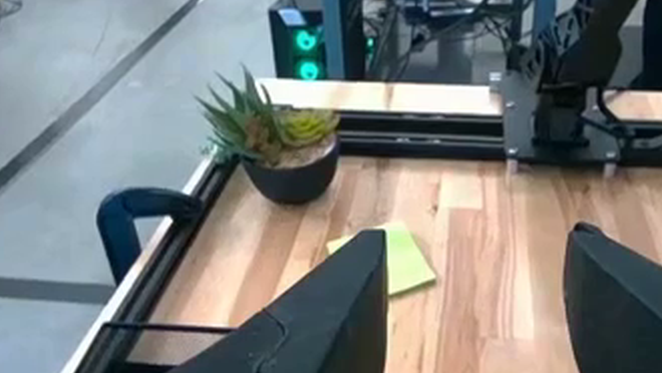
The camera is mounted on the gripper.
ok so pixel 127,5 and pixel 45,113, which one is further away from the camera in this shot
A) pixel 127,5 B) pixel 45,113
A
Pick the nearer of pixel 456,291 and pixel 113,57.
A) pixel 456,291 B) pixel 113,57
A
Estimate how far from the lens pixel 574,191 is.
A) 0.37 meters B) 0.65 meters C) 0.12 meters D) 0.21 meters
B
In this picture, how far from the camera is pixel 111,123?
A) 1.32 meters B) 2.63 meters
B
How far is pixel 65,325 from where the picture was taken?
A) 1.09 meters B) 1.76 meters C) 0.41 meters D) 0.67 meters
B
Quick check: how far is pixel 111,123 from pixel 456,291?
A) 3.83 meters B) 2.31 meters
B
